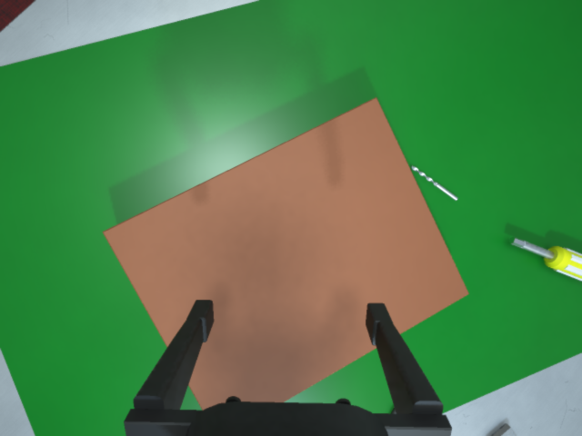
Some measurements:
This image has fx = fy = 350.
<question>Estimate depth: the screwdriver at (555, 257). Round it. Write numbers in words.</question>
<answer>Thirty centimetres.</answer>
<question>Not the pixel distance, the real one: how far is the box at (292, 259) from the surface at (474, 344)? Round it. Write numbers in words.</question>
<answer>Nineteen centimetres.</answer>
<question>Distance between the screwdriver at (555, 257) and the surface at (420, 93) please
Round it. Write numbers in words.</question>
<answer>Eighteen centimetres.</answer>
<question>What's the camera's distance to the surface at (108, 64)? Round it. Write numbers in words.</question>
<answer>Twenty-six centimetres.</answer>
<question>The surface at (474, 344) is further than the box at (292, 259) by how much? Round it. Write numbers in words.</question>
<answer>Six centimetres.</answer>
